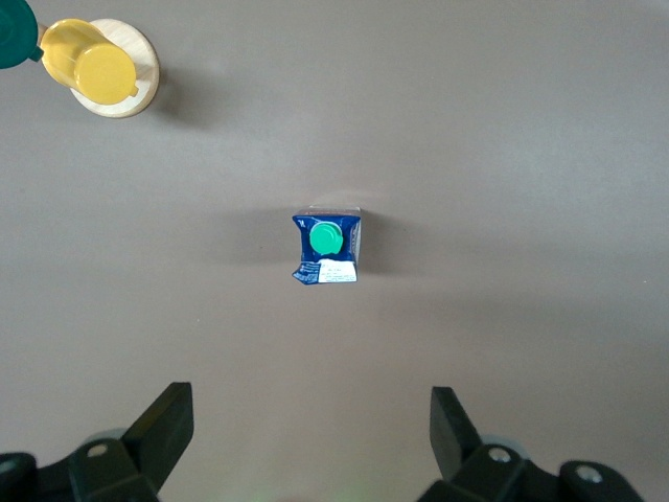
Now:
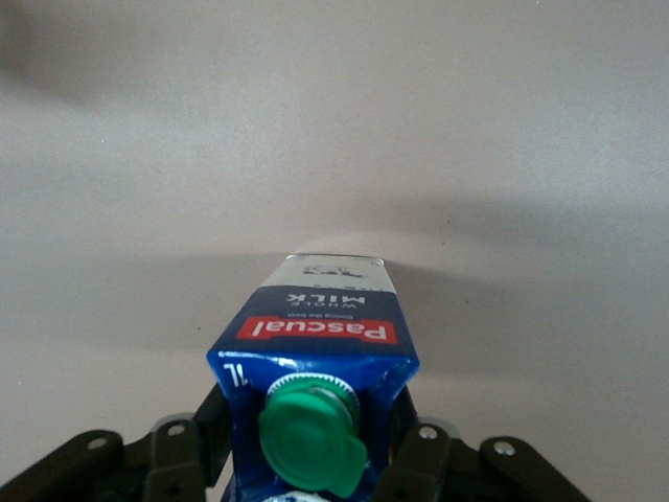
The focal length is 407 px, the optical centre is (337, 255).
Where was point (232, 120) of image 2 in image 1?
[281, 136]
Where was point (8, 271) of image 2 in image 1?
[160, 216]
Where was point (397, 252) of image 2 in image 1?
[367, 204]
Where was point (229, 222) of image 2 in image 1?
[279, 188]
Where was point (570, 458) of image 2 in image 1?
[466, 320]
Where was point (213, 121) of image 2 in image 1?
[272, 136]
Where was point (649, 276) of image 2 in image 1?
[500, 215]
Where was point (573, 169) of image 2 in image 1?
[456, 159]
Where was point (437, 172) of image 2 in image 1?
[386, 161]
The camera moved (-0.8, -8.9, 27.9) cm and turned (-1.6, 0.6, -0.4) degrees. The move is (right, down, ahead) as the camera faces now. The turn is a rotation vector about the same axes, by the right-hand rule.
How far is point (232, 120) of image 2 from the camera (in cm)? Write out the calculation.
Match in image 1: (281, 136)
Lens distortion: small
Corrected for the turn = (281, 136) rotated by (1.6, -0.6, 0.4) degrees = (277, 123)
Parallax in x = 277 − 232 = 45 px
Pixels from centre = 277 − 337 = -60 px
Depth = (focal length × move right − pixels from centre × move ahead) / parallax = (407 × (-0.8) − (-60) × 27.9) / 45 = (-325.6 − (-1674)) / 45 = 1348.4 / 45 = 30.0 cm
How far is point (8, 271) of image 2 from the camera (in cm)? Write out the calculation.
Match in image 1: (160, 216)
Lens distortion: small
Corrected for the turn = (160, 216) rotated by (1.6, -0.6, 0.4) degrees = (155, 203)
Parallax in x = 155 − 8 = 147 px
Pixels from centre = 155 − 337 = -182 px
Depth = (focal length × move right − pixels from centre × move ahead) / parallax = (407 × (-0.8) − (-182) × 27.9) / 147 = (-325.6 − (-5077.8)) / 147 = 4752.2 / 147 = 32.3 cm
